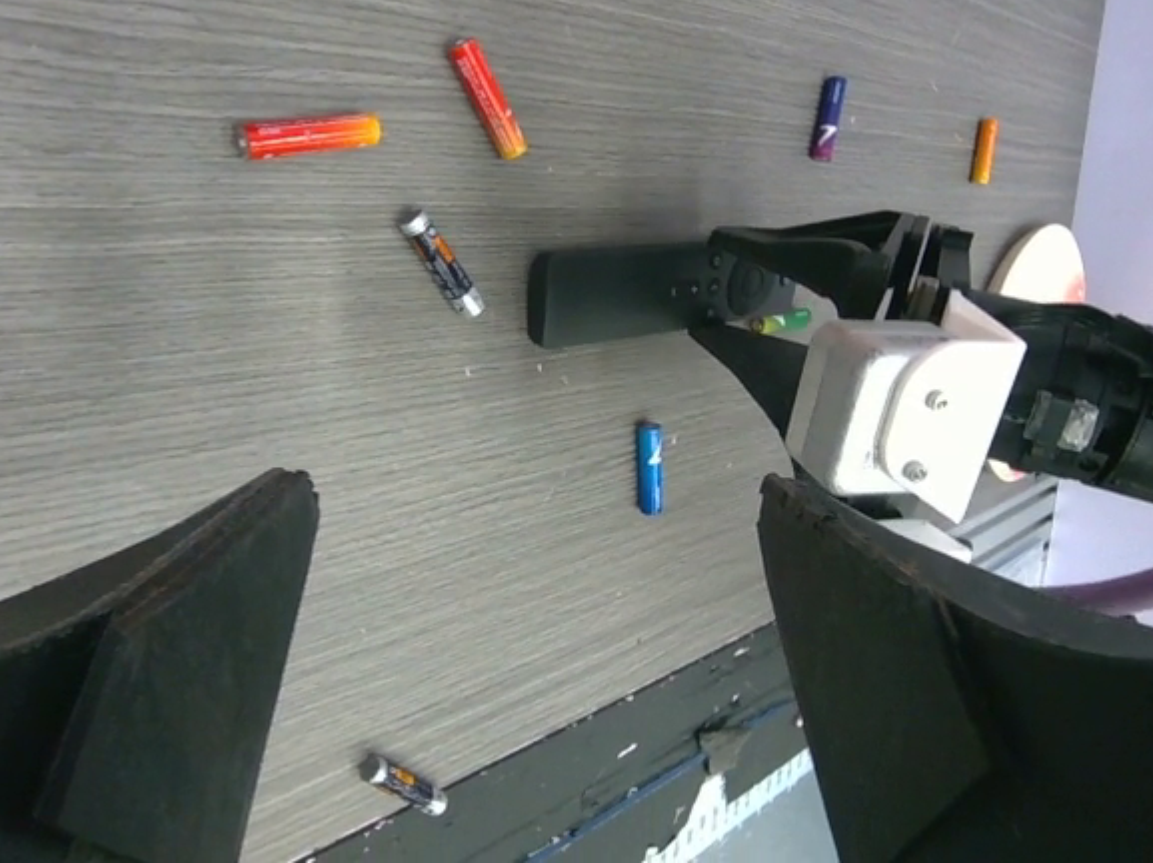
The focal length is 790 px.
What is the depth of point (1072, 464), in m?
0.251
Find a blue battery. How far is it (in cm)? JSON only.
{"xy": [646, 432], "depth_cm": 35.8}
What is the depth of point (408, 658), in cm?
30.1
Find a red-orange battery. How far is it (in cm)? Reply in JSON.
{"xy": [264, 138], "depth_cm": 22.6}
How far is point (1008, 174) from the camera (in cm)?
57.5
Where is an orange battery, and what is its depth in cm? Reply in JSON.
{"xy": [478, 78], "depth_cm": 26.8}
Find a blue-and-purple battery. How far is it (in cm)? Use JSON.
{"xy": [834, 88], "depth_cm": 40.4}
